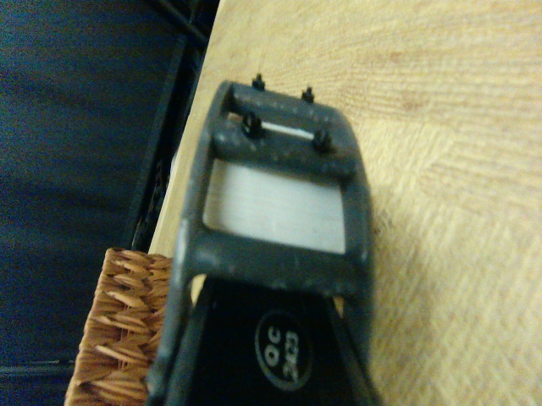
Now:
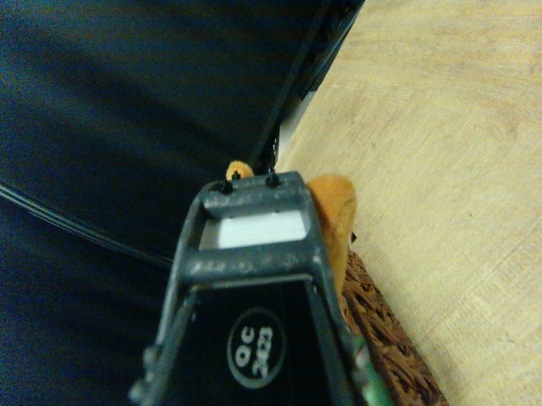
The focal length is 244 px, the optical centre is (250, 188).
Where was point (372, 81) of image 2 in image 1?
[206, 107]
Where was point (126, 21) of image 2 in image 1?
out of view
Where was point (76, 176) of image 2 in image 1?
out of view
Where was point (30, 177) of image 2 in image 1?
out of view
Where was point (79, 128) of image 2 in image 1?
out of view
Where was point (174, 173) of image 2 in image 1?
[41, 242]
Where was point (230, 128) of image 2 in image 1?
[102, 179]
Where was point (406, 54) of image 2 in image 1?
[218, 79]
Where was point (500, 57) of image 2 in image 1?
[249, 64]
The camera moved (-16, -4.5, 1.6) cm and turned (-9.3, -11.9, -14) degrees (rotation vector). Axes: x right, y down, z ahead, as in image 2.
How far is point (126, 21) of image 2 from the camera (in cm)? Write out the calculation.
Same point in image 1: out of view, so can't triangulate
Estimated depth: about 54.0 cm
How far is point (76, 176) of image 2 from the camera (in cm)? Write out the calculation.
Same point in image 1: out of view, so can't triangulate
Estimated depth: about 60.0 cm
